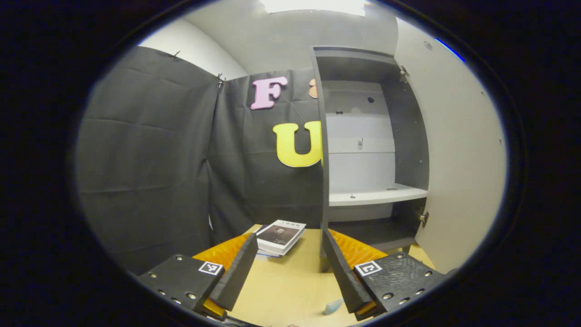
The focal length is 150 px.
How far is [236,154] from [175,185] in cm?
13.8

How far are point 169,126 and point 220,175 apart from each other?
0.506ft

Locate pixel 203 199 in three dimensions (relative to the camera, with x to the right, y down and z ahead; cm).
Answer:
(-17.2, 7.7, 24.7)

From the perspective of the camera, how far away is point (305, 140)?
25.2cm

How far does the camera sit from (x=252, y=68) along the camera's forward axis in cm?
61.0

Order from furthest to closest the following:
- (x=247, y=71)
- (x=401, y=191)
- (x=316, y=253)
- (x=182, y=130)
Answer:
(x=247, y=71)
(x=182, y=130)
(x=316, y=253)
(x=401, y=191)

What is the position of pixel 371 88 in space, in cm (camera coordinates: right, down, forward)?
(12.8, -13.7, 17.1)

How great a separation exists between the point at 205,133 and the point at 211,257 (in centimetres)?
27.7

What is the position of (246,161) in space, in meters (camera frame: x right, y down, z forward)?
(-0.081, -0.007, 0.264)

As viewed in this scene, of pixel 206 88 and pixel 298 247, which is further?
pixel 206 88

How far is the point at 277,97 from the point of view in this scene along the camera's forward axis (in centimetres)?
27.5

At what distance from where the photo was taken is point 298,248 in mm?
172

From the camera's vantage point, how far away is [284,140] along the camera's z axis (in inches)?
10.06

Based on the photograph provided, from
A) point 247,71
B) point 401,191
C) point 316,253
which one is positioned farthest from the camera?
point 247,71

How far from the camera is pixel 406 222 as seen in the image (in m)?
0.12

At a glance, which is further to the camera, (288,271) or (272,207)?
(272,207)

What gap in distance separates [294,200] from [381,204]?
5.63 inches

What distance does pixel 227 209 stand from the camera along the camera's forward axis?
10.46 inches

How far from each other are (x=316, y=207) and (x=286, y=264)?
0.13 meters

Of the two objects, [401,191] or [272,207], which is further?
[272,207]

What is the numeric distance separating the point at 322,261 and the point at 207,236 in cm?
24.4

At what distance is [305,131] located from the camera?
25.4 cm

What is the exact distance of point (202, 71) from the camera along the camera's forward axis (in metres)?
0.24
